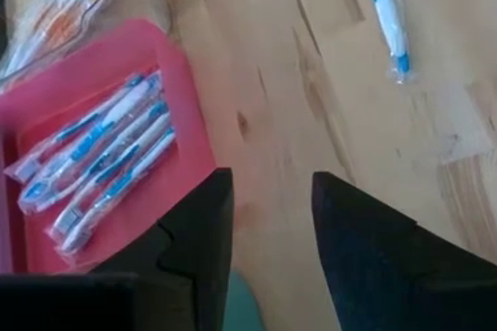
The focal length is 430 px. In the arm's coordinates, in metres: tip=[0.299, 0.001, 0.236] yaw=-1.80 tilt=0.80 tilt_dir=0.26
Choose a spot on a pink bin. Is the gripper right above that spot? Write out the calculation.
Pink bin: at (9, 247)
Where the gripper would land: (389, 234)
Gap right in the picture ≈ -0.369 m
Gap up in the picture ≈ -0.005 m
Picture right, in the arm's axes = (cos(yaw), sin(yaw)) = (cos(-1.80), sin(-1.80)) = (-0.227, -0.974)
Picture up, in the arm's axes = (-sin(yaw), cos(yaw)) = (0.974, -0.227)
Move = gap right × picture right + gap up × picture up = -0.369 × (-0.227, -0.974) + (-0.005) × (0.974, -0.227) = (0.079, 0.361) m
Target = tip + move = (0.299, 0.001) + (0.079, 0.361) = (0.378, 0.362) m
Distance to move = √(0.079² + 0.361²) = 0.370 m
Lined up (within 0.02 m)? 0.370 ≥ 0.02, so no
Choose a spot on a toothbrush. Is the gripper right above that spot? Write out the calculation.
Toothbrush: at (385, 5)
Where the gripper would land: (389, 234)
Gap right in the picture ≈ 0.019 m
Gap up in the picture ≈ 0.172 m
Picture right, in the arm's axes = (cos(yaw), sin(yaw)) = (cos(-1.80), sin(-1.80)) = (-0.227, -0.974)
Picture up, in the arm's axes = (-sin(yaw), cos(yaw)) = (0.974, -0.227)
Move = gap right × picture right + gap up × picture up = 0.019 × (-0.227, -0.974) + 0.172 × (0.974, -0.227) = (0.163, -0.058) m
Target = tip + move = (0.299, 0.001) + (0.163, -0.058) = (0.462, -0.057) m
Distance to move = √(0.163² + (-0.058)²) = 0.173 m
Lined up (within 0.02 m)? 0.173 ≥ 0.02, so no
